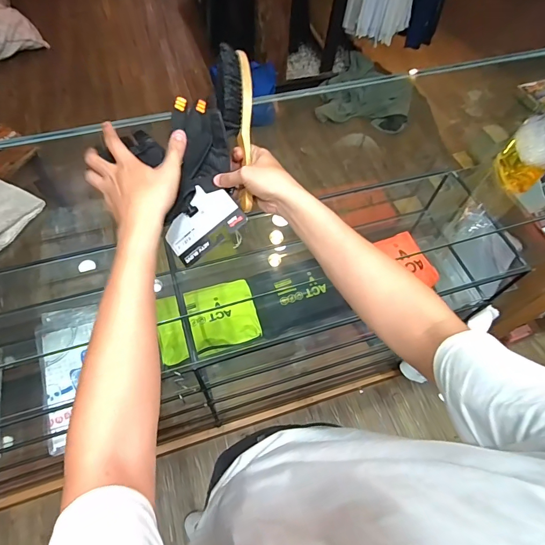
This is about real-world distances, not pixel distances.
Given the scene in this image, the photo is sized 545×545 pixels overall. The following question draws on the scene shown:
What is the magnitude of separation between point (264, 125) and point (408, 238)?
4.831 ft

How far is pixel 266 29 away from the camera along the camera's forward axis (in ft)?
7.13

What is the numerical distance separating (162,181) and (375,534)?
0.39m

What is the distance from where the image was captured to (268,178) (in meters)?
0.49

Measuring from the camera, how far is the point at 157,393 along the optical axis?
36.4 centimetres

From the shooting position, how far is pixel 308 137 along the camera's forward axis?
97.71 inches

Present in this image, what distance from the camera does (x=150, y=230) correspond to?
40.3 centimetres

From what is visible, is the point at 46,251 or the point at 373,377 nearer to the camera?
the point at 46,251

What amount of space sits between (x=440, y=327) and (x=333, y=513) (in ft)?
0.77

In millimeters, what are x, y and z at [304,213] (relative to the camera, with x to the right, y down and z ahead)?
(39, -77, 477)

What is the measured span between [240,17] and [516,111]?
1770mm

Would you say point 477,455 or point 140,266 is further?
point 140,266

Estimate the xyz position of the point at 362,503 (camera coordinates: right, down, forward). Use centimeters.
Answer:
(6.5, 17.0, 27.4)

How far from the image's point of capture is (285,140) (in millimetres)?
2492

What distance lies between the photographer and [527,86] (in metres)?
1.03

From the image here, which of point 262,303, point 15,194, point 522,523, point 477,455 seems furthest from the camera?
point 262,303

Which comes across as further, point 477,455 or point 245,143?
point 245,143

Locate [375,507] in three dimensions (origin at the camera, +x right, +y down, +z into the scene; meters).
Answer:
(0.071, 0.165, 0.262)

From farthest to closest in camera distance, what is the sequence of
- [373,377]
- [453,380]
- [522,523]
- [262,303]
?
1. [373,377]
2. [262,303]
3. [453,380]
4. [522,523]

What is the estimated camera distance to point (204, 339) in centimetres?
103.9

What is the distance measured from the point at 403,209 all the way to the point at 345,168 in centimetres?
101.9

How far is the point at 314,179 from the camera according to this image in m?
2.21

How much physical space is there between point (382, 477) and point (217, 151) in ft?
1.47
